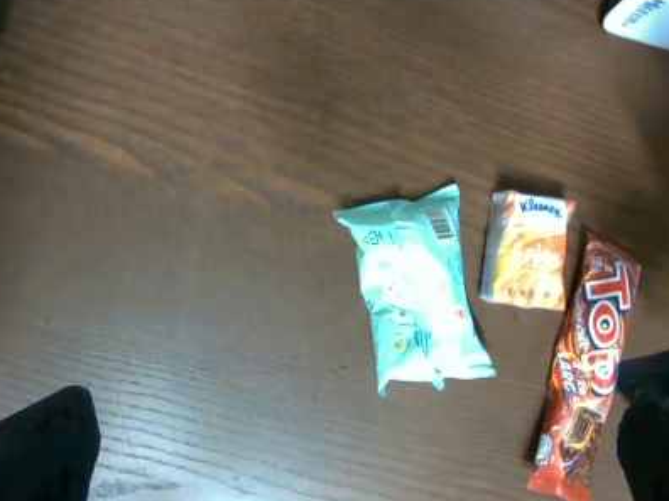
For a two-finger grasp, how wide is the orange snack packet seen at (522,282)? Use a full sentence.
A gripper closing on the orange snack packet seen at (522,282) needs an opening of about 4.9 cm.
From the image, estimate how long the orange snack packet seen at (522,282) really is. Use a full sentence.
From one end to the other, the orange snack packet seen at (522,282) is roughly 7.0 cm.
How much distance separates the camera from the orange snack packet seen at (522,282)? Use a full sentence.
Measured from the camera, the orange snack packet seen at (522,282) is 34.8 cm away.
